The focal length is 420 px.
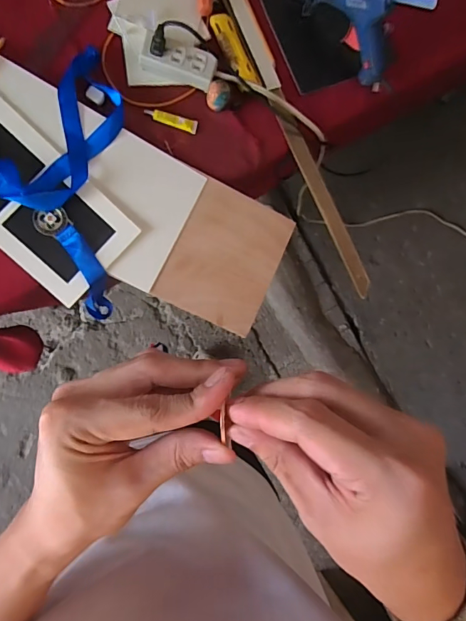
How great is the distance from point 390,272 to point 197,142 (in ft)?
3.560

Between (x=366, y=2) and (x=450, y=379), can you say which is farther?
(x=450, y=379)

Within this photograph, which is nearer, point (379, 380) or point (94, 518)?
point (94, 518)

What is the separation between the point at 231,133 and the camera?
67.4cm

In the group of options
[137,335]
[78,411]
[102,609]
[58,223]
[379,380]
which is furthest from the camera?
[379,380]

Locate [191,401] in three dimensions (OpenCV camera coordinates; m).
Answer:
(-0.021, 0.045, 0.204)

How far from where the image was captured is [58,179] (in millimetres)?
601

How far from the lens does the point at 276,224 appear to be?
0.671 metres

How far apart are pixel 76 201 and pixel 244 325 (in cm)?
30.2

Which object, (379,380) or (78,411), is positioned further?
(379,380)

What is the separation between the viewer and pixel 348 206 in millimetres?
1477

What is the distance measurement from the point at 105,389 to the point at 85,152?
1.625ft

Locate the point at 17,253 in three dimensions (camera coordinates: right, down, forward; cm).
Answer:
(-30.3, -7.9, 58.8)

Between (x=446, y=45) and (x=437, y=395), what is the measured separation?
1.090 m

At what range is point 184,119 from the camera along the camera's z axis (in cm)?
65.9

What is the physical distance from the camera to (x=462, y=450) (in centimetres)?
152.7

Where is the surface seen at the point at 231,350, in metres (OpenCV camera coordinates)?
(-0.005, 0.136, 1.399)

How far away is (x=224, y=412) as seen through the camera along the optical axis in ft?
0.673

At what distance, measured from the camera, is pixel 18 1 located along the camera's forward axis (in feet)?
2.075

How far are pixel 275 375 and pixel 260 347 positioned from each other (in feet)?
0.353

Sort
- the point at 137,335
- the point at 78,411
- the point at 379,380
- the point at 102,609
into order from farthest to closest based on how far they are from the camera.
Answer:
1. the point at 379,380
2. the point at 137,335
3. the point at 102,609
4. the point at 78,411

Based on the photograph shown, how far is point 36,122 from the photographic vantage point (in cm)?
60.4

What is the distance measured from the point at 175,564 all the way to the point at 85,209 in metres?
0.487
